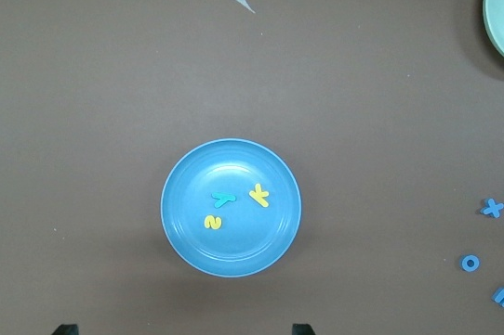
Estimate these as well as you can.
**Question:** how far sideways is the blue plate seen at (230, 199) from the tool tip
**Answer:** right by 4.0 cm

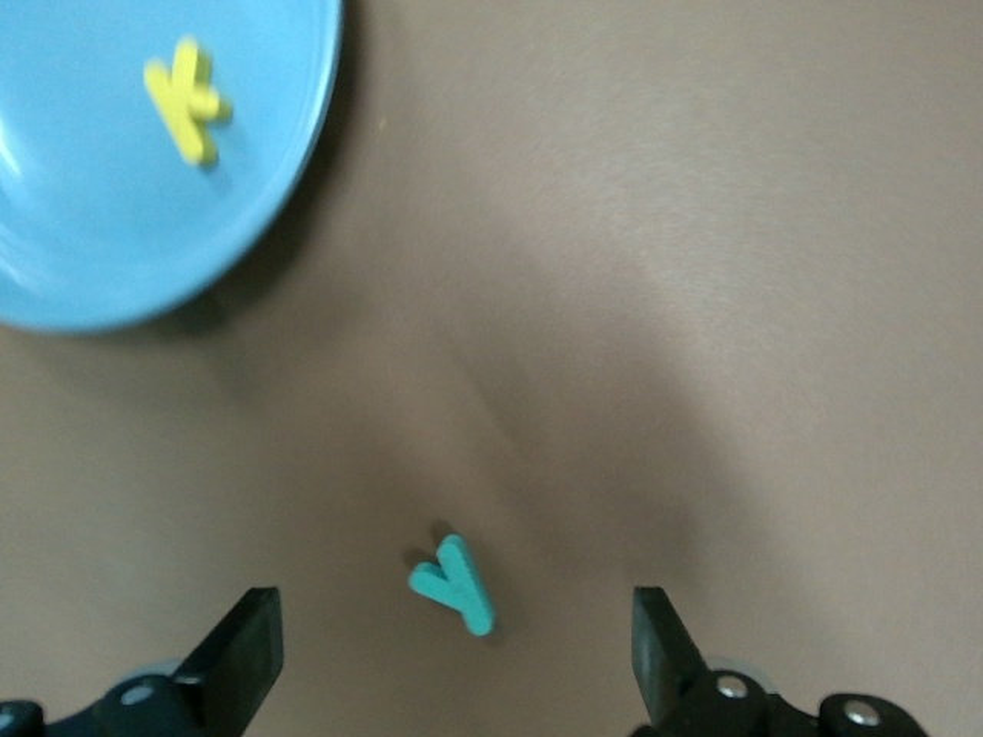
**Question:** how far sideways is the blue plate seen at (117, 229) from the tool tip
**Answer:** left by 12.1 cm

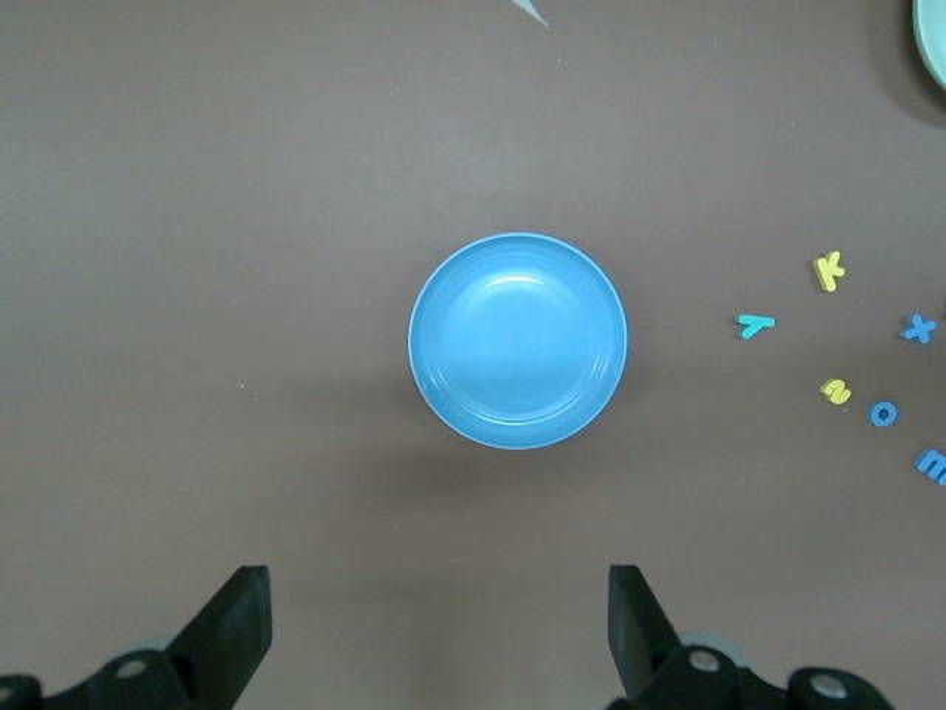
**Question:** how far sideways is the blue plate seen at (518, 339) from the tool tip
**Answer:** right by 4.7 cm

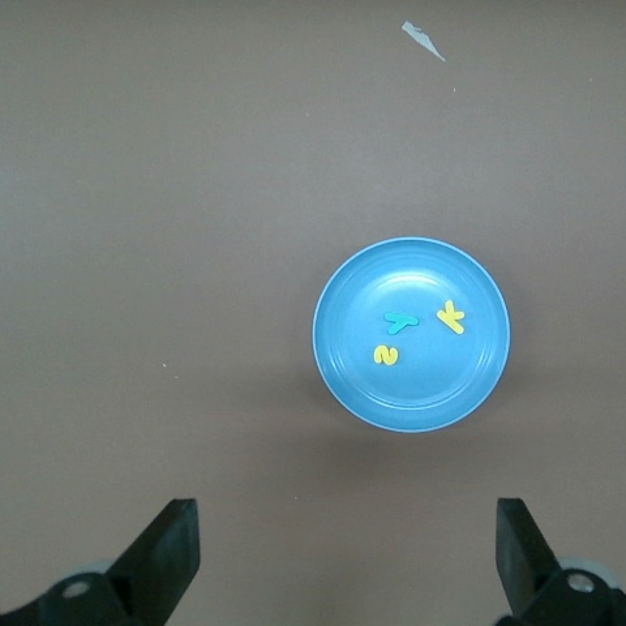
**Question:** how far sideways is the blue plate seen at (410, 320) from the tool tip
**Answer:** right by 4.0 cm

